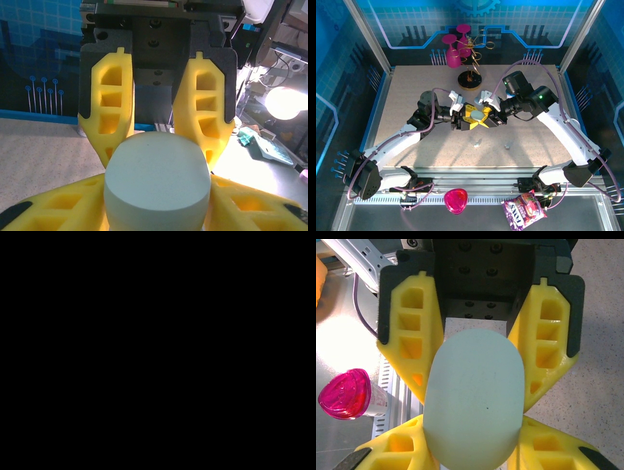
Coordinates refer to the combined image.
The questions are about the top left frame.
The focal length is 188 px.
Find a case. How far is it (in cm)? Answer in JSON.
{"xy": [157, 177], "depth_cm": 6.5}
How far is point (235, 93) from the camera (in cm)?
9.6
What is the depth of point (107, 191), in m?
0.061
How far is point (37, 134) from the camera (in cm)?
58.3
